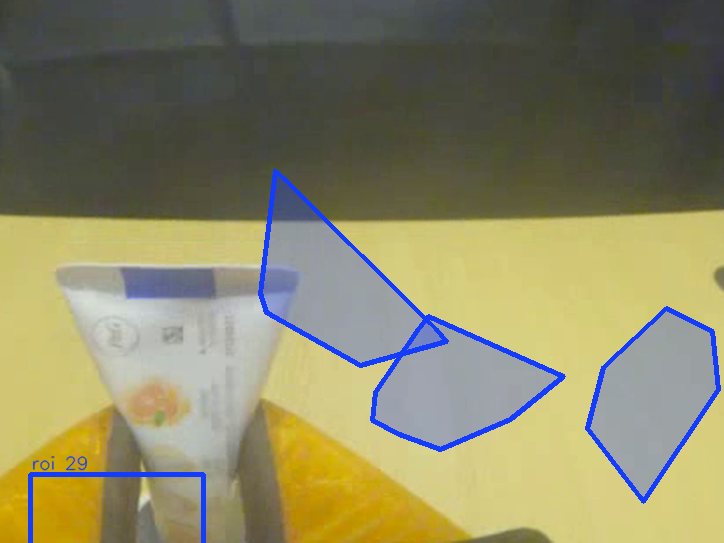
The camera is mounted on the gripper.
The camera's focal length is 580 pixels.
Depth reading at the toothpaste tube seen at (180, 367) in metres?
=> 0.12
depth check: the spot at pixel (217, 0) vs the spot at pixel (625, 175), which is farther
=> spot at pixel (625, 175)
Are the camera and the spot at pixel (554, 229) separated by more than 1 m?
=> No
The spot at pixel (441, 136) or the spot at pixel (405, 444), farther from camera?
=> spot at pixel (441, 136)
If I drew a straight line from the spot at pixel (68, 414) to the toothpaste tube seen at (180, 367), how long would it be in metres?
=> 0.28
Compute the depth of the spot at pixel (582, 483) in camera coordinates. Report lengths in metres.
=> 0.31
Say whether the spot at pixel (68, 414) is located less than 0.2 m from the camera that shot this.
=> No
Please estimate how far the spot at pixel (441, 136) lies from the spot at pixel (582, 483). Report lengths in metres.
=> 0.42
